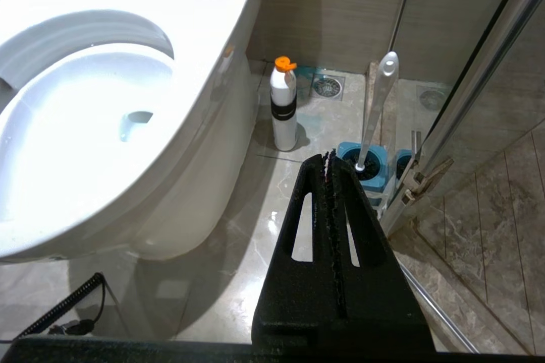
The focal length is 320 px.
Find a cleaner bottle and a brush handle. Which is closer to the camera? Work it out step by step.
Cleaner bottle: pixel (283, 77), depth ≈ 66.5 cm
Brush handle: pixel (388, 66), depth ≈ 40.9 cm
Compare the depths: 40.9 < 66.5
Answer: brush handle
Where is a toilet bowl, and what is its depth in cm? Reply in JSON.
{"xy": [112, 92], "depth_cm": 61.7}
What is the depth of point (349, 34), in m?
0.89
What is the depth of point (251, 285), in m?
0.70
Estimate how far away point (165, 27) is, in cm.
50.1
